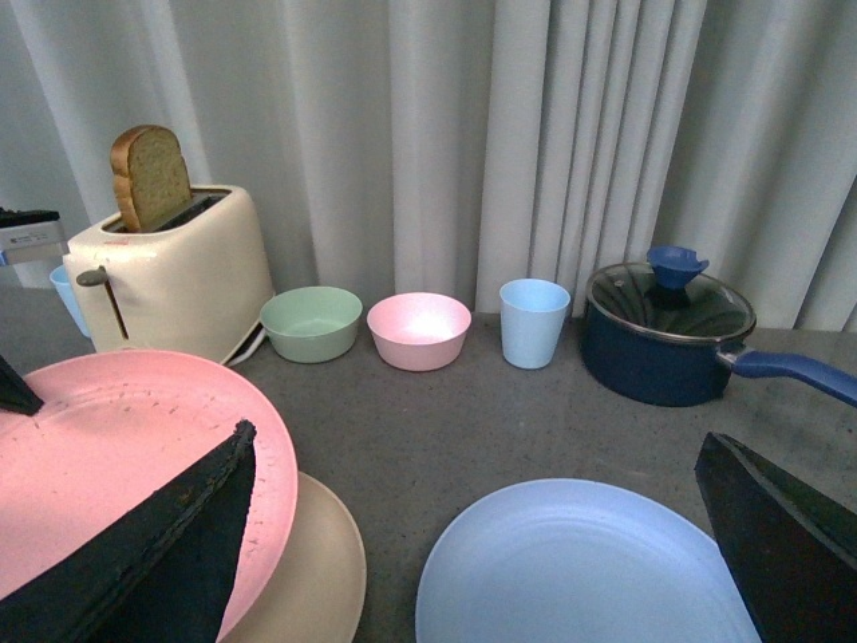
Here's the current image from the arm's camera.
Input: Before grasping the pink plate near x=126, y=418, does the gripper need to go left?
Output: Yes.
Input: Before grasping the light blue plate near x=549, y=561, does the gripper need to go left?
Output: No.
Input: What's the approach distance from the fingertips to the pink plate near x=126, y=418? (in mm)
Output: 216 millimetres.
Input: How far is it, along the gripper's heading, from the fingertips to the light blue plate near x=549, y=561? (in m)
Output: 0.172 metres.
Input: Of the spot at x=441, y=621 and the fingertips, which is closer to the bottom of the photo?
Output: The spot at x=441, y=621.
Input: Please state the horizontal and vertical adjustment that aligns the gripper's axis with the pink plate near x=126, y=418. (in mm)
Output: Left by 223 millimetres, down by 174 millimetres.
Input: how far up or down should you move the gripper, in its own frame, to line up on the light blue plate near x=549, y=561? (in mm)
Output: Down by 269 millimetres.
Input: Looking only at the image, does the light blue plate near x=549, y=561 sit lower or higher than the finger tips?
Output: Lower.
